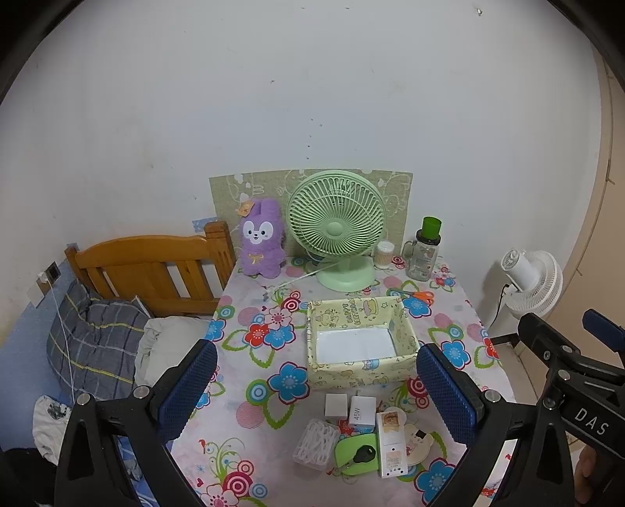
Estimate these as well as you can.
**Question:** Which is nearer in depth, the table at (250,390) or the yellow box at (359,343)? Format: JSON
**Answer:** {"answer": "table"}

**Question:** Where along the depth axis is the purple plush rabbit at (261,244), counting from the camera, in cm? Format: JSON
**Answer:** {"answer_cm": 64.8}

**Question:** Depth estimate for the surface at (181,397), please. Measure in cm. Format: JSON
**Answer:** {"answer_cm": 7.3}

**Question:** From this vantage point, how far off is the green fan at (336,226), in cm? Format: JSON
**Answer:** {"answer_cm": 48.3}

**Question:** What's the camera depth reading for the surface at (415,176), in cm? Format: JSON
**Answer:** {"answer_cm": 62.1}

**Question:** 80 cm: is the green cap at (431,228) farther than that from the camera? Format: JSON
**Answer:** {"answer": false}

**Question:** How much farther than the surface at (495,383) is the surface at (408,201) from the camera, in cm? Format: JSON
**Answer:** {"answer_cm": 29.1}

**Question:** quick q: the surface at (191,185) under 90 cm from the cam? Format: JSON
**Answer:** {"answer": true}

